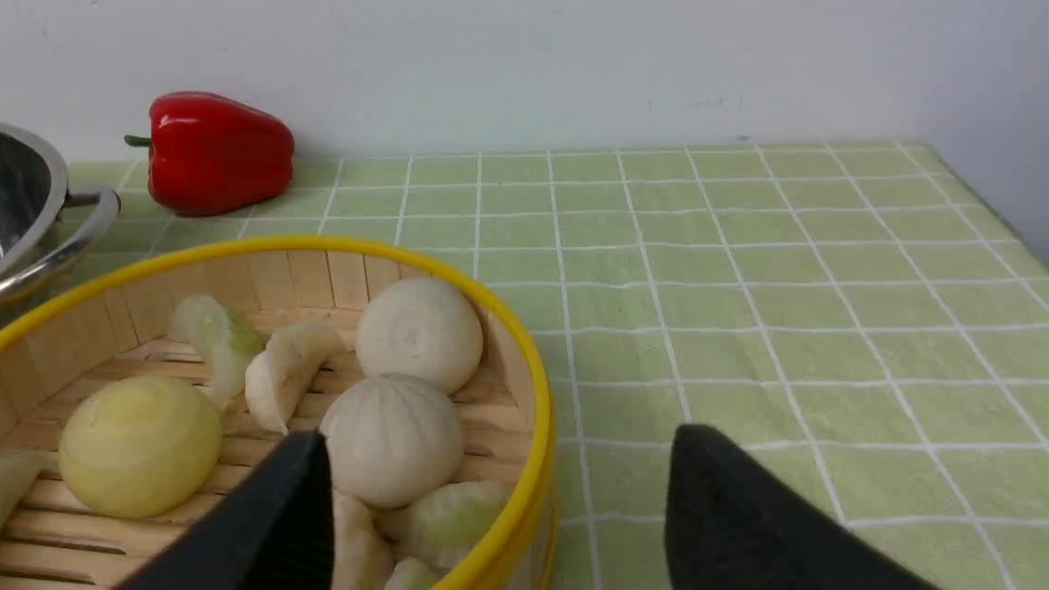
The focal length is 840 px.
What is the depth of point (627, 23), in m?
0.55
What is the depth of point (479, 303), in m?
0.34
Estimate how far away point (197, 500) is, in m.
0.32
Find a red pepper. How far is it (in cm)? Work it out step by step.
Position in the image: (223, 145)
Edge pixels: (148, 153), (292, 153)
Span in the image = 292 - 148 = 144 px
Actual span ≈ 8.8 cm
Depth = focal length × actual span / span in the image = 840 × 8.8 / 144 = 51.3 cm
